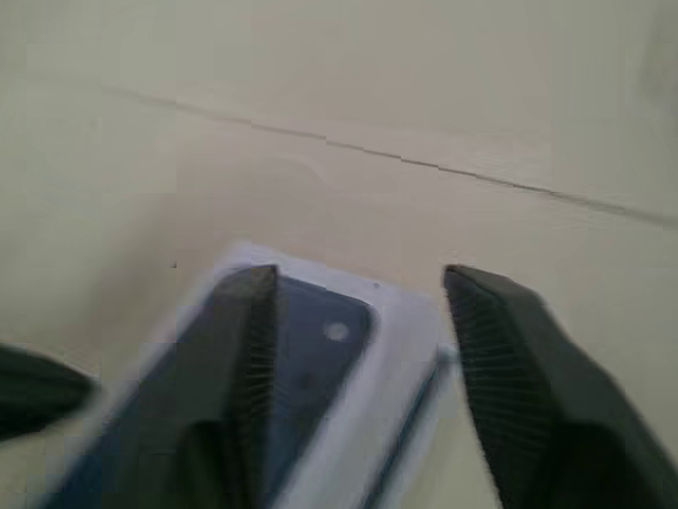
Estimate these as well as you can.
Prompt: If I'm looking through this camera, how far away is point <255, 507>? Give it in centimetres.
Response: Somewhere near 7.0 cm.

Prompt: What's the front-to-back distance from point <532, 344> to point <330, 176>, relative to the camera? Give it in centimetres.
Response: 19.7 cm behind.

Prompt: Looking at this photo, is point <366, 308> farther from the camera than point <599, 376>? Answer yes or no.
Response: yes

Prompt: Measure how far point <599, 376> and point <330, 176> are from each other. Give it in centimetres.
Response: Close to 21.3 cm.

